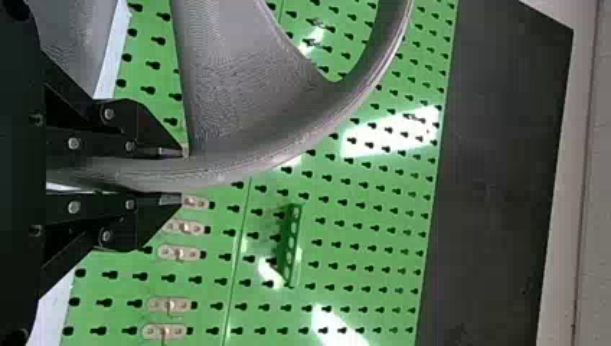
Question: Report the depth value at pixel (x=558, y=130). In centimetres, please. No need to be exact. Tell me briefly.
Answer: The depth of pixel (x=558, y=130) is 114cm.

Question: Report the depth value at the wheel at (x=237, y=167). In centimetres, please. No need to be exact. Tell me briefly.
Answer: The depth of the wheel at (x=237, y=167) is 13cm.

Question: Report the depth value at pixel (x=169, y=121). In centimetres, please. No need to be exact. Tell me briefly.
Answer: The depth of pixel (x=169, y=121) is 62cm.

